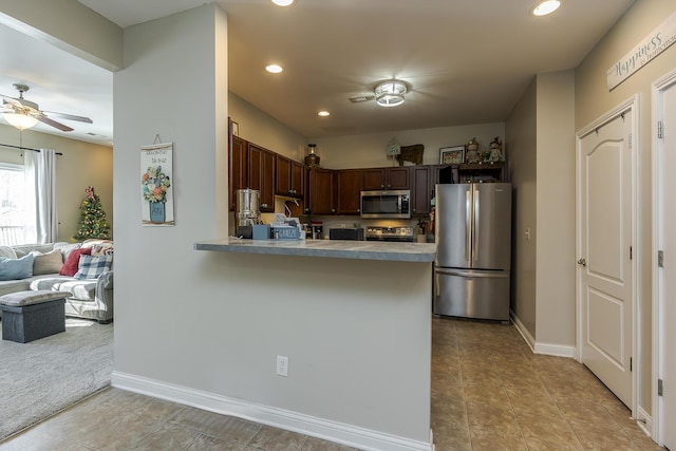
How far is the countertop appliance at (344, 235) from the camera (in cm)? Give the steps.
Edges: (328, 234), (364, 234)
True size ≈ 39.3 cm
Apparent size = 364 - 328 = 36 px
Focal length ≈ 320 px
Depth = focal length · true size / apparent size = 320 · 39.3 / 36 = 349.3 cm
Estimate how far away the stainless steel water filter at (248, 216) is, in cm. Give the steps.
Edges: (248, 188), (248, 238)
True size ≈ 36.9 cm
Apparent size = 238 - 188 = 50 px
Depth = focal length · true size / apparent size = 320 · 36.9 / 50 = 236.2 cm
